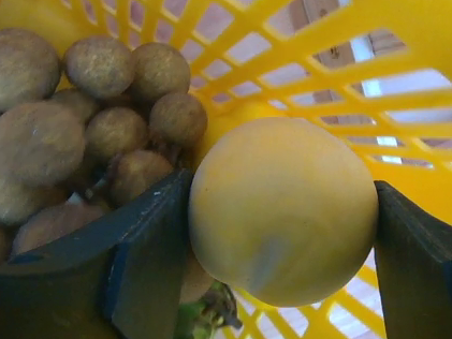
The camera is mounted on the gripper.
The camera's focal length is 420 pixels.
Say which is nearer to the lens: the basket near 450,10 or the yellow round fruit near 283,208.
the basket

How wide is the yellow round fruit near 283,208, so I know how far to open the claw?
approximately 55 mm

